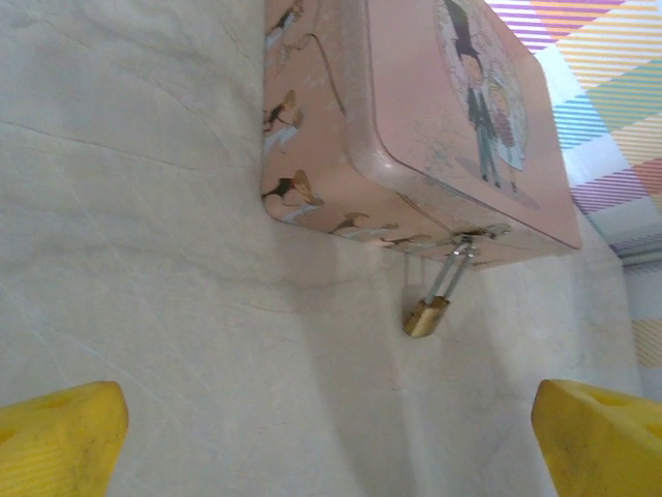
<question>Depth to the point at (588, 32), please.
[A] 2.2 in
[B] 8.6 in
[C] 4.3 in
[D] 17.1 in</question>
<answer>D</answer>
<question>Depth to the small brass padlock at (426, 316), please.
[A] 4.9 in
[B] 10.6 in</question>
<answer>B</answer>
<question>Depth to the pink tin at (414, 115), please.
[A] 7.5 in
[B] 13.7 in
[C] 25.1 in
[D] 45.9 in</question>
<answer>A</answer>
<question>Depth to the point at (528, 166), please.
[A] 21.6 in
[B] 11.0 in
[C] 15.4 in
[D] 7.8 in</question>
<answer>B</answer>
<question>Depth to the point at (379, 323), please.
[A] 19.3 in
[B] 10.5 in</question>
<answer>B</answer>
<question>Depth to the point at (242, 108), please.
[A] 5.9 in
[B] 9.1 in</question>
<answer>B</answer>
